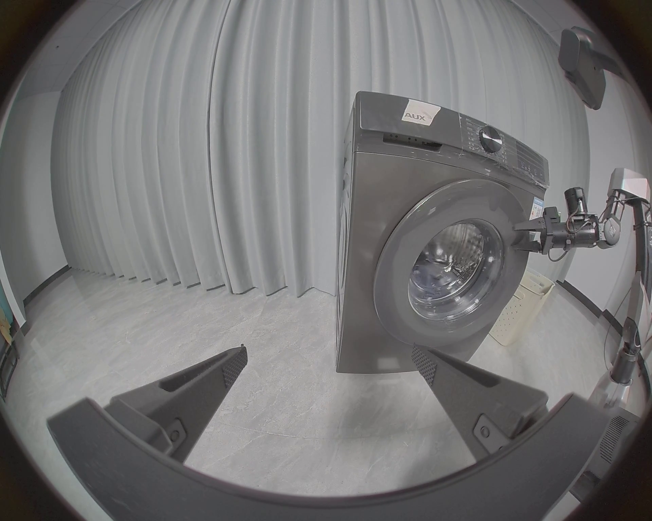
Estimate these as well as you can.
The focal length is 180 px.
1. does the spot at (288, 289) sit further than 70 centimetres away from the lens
yes
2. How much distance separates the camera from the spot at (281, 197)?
82.0 centimetres
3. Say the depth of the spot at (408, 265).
36.0 centimetres
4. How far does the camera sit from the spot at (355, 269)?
40.3 centimetres
